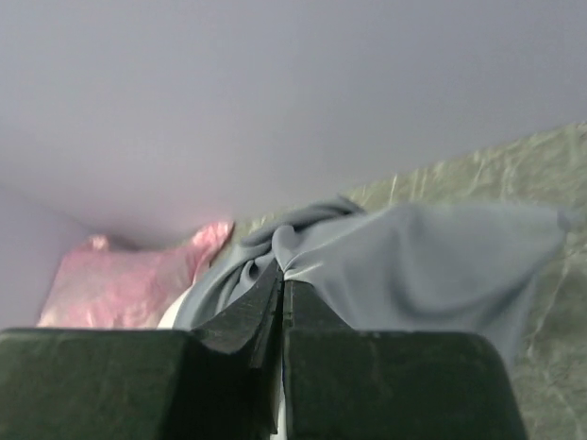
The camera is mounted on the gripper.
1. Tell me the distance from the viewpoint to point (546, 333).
approx. 517 mm
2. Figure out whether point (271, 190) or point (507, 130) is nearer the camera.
point (507, 130)
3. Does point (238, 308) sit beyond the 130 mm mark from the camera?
no
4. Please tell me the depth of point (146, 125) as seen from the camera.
approx. 699 mm
